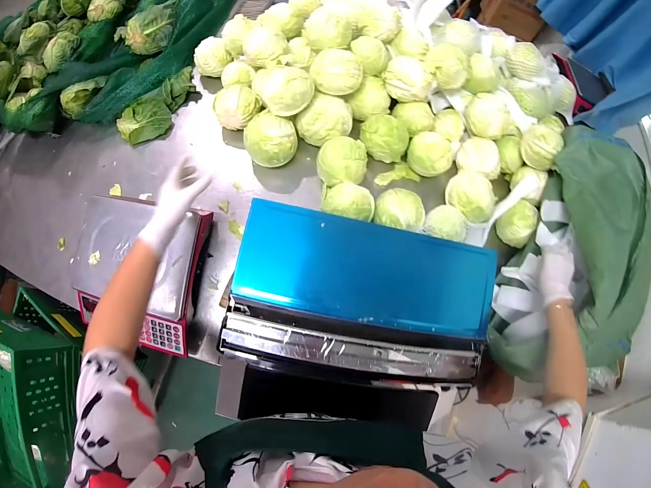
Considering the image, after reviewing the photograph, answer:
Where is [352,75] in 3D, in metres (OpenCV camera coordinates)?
(0.061, -0.365, 0.604)

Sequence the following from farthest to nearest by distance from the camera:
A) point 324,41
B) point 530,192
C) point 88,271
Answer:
point 530,192 > point 324,41 > point 88,271

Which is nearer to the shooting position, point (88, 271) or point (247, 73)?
point (88, 271)

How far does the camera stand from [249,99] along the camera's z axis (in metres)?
0.663

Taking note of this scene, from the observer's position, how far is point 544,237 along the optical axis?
23.22 inches

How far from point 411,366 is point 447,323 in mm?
102

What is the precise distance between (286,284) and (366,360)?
0.192 m

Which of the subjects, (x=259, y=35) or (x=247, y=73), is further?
(x=247, y=73)

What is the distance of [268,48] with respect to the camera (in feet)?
1.975

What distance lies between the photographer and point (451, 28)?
2.190ft

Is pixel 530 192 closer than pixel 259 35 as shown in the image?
No

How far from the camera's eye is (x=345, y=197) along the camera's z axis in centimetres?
61.6

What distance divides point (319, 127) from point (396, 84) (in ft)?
0.686

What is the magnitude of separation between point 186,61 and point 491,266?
38.08 inches

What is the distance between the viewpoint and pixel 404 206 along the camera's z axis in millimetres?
625

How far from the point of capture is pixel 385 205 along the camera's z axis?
639 mm

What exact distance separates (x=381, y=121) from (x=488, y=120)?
0.280 metres

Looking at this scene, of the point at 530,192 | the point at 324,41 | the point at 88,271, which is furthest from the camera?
the point at 530,192

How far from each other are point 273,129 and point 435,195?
45.6cm

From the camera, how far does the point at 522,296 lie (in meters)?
0.593

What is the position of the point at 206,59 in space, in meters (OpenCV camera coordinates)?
(-0.315, -0.486, 0.676)

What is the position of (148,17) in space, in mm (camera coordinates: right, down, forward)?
(-530, -666, 630)

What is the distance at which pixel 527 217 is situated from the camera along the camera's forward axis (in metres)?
0.640
